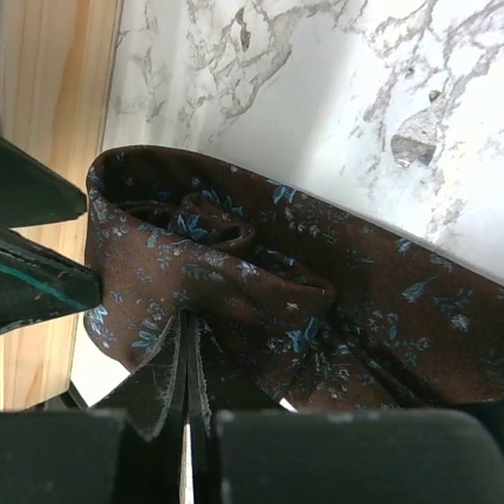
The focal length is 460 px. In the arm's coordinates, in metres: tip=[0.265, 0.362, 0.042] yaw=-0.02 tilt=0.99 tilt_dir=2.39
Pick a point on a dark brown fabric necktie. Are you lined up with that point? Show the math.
Dark brown fabric necktie: at (334, 312)
Spot straight below the gripper: (258, 303)
Error right in the picture ≈ 0.035 m
Error up in the picture ≈ 0.008 m
Picture right, in the arm's axes = (cos(yaw), sin(yaw)) = (cos(-0.02), sin(-0.02)) = (1.000, -0.020)
Picture up, in the arm's axes = (-sin(yaw), cos(yaw)) = (0.020, 1.000)
Move = error right × picture right + error up × picture up = 0.035 × (1.000, -0.020) + 0.008 × (0.020, 1.000) = (0.035, 0.007) m
Goal = tip + move = (0.265, 0.362) + (0.035, 0.007) = (0.300, 0.369) m
Length of the move = √(0.035² + 0.007²) = 0.036 m
Lined up (within 0.02 m)? 0.036 ≥ 0.02, so no
